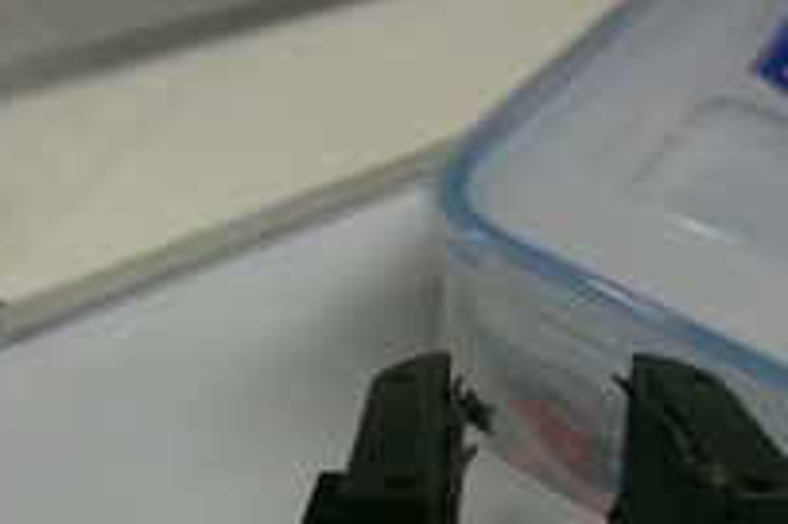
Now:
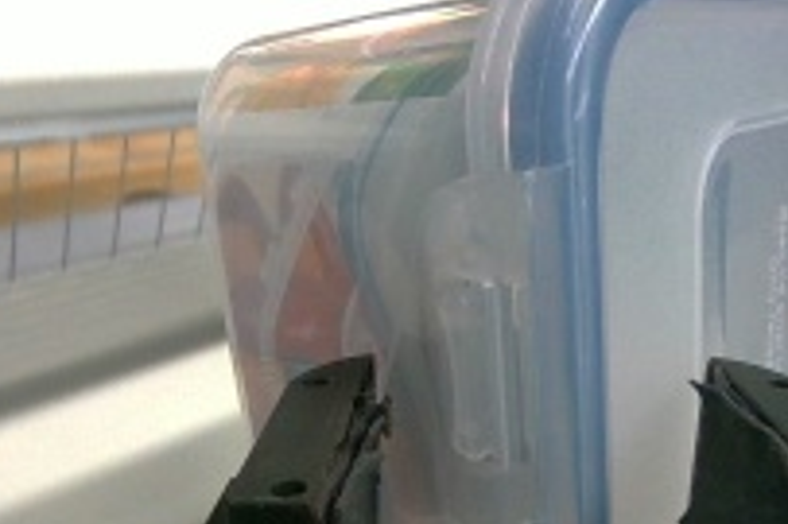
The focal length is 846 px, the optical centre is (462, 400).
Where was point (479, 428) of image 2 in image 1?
out of view
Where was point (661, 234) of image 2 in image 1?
out of view
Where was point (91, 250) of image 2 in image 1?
out of view
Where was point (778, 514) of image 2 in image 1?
on the gripper
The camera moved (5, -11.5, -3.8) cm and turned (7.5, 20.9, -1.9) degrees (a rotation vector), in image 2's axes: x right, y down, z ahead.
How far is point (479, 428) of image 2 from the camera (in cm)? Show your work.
In image 1: out of view, so can't triangulate
Estimated depth ≈ 10.8 cm
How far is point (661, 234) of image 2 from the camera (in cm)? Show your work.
In image 1: out of view, so can't triangulate
Estimated depth ≈ 11.4 cm
